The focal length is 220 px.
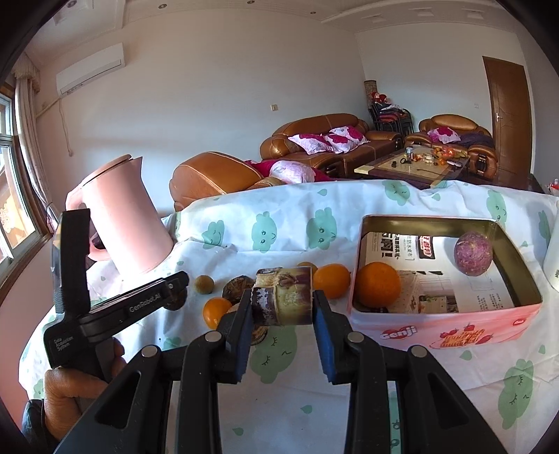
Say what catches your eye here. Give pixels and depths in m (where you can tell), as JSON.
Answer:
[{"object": "purple passion fruit", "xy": [473, 253]}, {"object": "pink tin box", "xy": [444, 321], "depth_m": 0.111}]

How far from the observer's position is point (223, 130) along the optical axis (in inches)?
90.53

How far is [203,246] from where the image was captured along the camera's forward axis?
1.142ft

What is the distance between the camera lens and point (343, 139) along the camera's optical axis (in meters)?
2.535

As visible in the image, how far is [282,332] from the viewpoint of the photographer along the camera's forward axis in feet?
0.621

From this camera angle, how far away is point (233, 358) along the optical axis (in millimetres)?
66

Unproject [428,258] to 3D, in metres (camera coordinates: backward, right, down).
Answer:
(-0.218, 0.184, 0.036)

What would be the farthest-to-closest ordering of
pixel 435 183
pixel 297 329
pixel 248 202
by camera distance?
pixel 435 183 > pixel 248 202 > pixel 297 329

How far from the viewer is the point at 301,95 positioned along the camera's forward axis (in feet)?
9.107

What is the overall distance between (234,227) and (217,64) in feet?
8.622

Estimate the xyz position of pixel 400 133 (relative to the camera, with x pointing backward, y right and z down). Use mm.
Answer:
(-3117, 2131, -1700)

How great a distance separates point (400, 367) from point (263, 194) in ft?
1.067

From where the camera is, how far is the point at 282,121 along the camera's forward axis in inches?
107.46

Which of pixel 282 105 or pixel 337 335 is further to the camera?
pixel 282 105

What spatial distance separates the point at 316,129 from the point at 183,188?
2.007 m

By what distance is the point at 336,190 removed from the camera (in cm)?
30.5

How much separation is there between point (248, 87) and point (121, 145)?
64.93 inches

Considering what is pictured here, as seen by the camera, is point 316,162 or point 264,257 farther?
point 316,162
